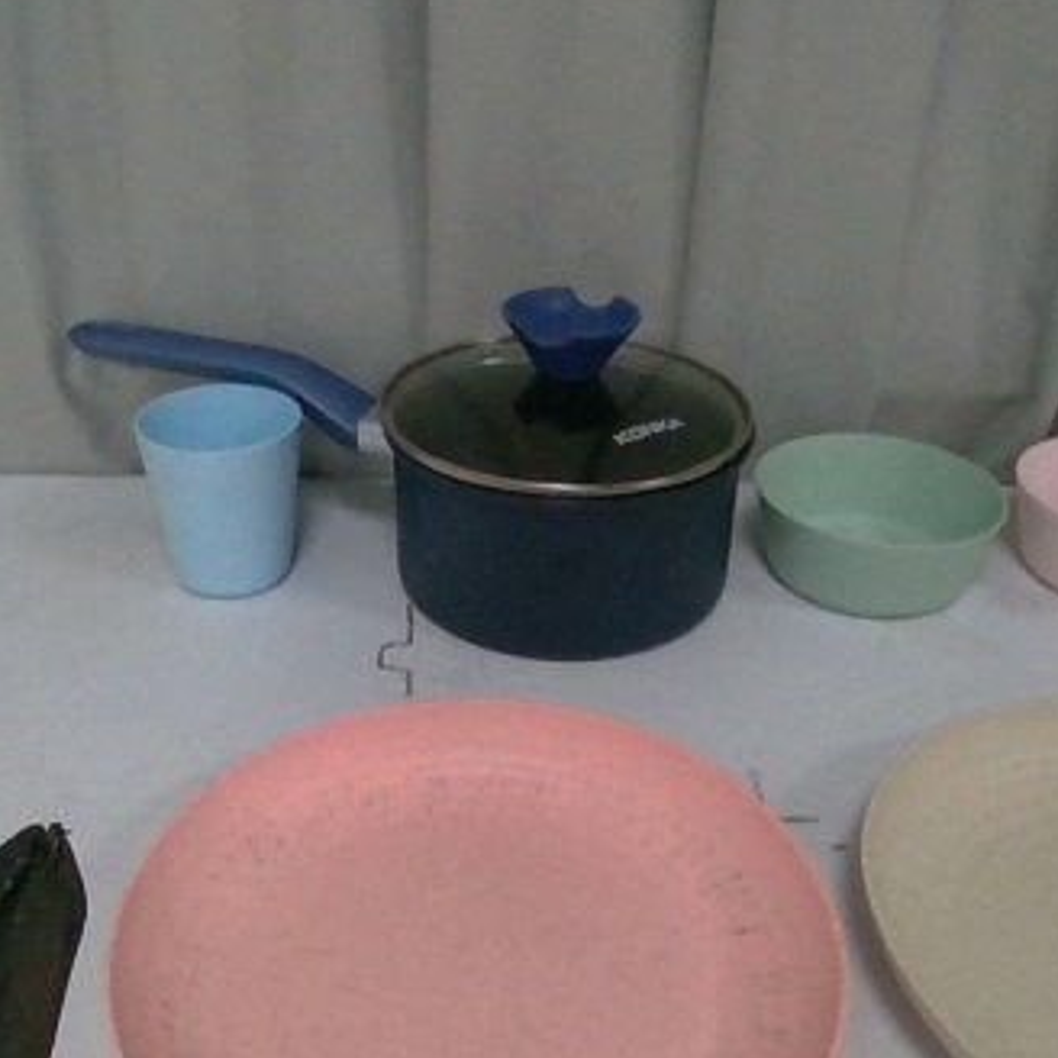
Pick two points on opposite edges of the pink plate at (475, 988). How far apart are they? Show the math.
True size: about 22.2 cm
Edges: (111, 991), (846, 991)
Apparent size = 846 - 111 = 735 px
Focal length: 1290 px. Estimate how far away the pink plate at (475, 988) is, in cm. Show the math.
Distance = focal length * true size / apparent size = 1290 * 22.2 / 735 = 39.0 cm
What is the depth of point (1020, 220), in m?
0.634
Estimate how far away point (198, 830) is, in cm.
45.3
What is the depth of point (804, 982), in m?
0.400
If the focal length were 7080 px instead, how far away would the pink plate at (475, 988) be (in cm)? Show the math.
Distance = focal length * true size / apparent size = 7080 * 22.2 / 735 = 213.8 cm
